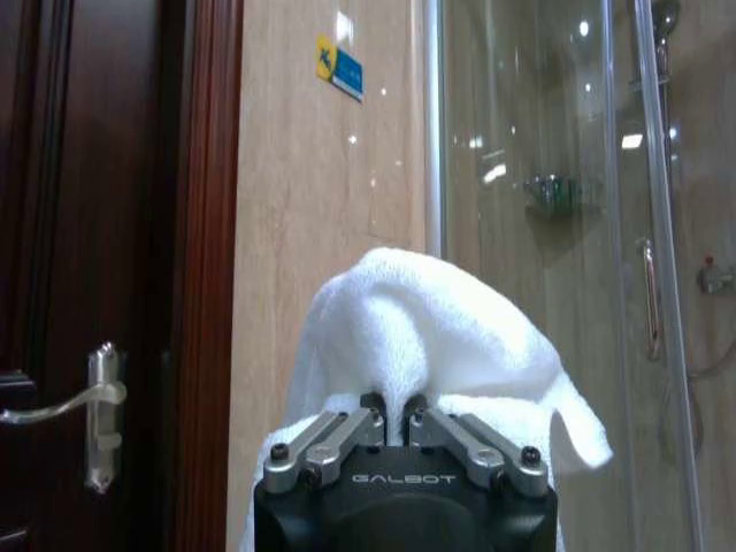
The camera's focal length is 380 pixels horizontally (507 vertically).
is the camera less than 120 centimetres away from the spot at pixel column 301, row 94
Yes
Please report the distance between the lens and the towel at column 428, row 334. Measure in cm. Digits only.
20.0
What's the z-distance of the spot at pixel column 622, row 91 from the camera (cm)? Digits only.
69.9
camera to the spot at pixel column 606, row 496 longer than camera to the spot at pixel column 60, row 171?
Yes
